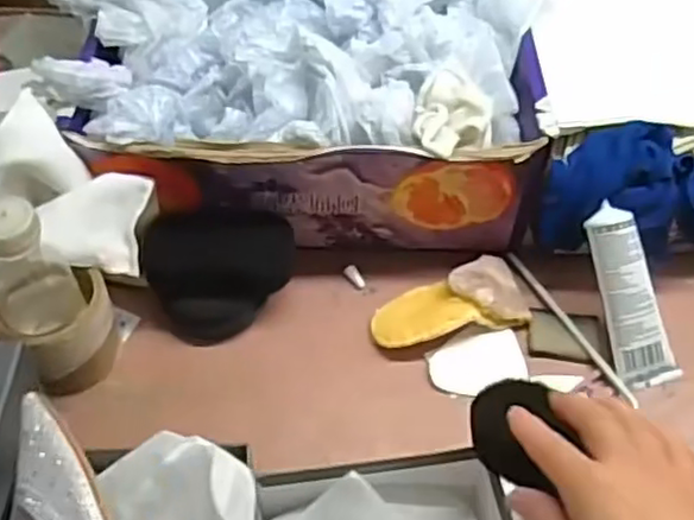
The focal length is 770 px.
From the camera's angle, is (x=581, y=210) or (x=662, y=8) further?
(x=662, y=8)

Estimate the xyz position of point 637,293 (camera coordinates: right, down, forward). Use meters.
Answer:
(0.230, 0.026, 0.623)

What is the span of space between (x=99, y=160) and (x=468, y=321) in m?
0.332

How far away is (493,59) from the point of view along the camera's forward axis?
26.49 inches

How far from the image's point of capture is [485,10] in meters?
0.711

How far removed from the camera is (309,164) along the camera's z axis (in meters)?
0.609

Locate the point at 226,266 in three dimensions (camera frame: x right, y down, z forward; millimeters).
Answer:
(-105, 5, 660)

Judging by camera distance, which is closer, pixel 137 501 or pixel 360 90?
pixel 137 501

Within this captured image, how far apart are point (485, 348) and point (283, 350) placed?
0.170m

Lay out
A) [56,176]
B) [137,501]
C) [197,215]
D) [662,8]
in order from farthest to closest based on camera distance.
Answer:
[662,8], [197,215], [56,176], [137,501]

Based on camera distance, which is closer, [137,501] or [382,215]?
[137,501]

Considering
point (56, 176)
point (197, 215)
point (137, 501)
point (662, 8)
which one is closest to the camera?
point (137, 501)

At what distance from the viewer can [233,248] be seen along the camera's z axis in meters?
0.658

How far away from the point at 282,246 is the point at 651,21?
0.471 metres

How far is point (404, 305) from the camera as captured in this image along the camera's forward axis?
66.2cm

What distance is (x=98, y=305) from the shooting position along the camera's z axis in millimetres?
599

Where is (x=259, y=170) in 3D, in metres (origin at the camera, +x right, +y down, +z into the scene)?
(-0.073, -0.075, 0.628)

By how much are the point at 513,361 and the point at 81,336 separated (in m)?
0.347

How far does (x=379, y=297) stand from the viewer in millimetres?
688

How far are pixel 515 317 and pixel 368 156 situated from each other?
0.185m

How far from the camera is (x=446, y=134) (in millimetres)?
606

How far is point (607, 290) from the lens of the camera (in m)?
0.625

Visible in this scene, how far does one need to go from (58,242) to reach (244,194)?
0.156m
